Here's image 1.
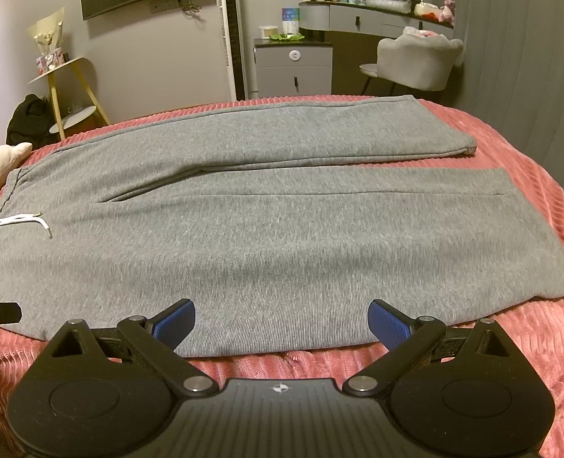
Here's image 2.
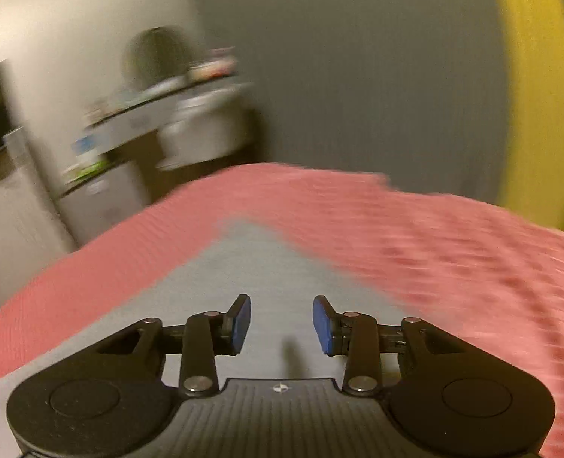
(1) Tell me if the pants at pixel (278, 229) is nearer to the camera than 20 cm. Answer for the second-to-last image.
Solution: nope
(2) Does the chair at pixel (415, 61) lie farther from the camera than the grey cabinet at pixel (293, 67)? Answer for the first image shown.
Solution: nope
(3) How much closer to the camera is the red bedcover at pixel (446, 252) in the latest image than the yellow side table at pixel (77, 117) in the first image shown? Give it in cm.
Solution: 135.3 cm
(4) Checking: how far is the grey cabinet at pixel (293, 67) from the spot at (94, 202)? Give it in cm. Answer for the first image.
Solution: approx. 146.8 cm
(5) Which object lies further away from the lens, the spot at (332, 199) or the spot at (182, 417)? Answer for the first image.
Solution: the spot at (332, 199)
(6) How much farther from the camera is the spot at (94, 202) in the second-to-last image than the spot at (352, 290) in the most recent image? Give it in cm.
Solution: 9.8 cm
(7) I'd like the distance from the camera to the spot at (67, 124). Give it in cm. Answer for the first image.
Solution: approx. 153.9 cm
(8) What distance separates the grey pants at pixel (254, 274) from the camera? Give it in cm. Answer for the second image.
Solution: approx. 27.5 cm
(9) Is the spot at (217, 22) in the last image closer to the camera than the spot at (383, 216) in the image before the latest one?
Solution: nope
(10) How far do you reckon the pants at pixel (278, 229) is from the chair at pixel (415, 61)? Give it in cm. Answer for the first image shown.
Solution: approx. 150.2 cm
